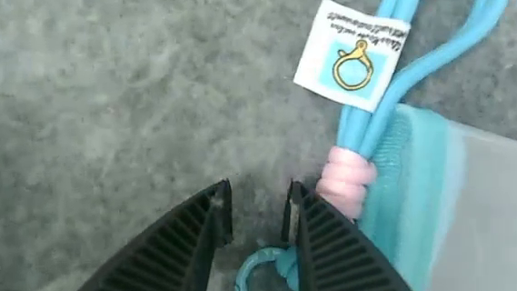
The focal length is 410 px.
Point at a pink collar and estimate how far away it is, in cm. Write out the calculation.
Pixel: (344, 180)
Opposite edges: (321, 173), (365, 191)
Apparent size = sqrt((365 - 321)^2 + (191 - 173)^2) = 48 px
Actual size: about 1.4 cm
Distance = focal length * actual size / apparent size = 410 * 1.4 / 48 = 12.0 cm
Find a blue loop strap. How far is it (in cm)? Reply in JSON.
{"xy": [440, 22], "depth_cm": 14.1}
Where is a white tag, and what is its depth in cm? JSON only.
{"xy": [351, 53], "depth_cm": 12.8}
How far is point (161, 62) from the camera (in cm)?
12.8
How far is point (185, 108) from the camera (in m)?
0.128
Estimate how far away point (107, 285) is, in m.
0.084
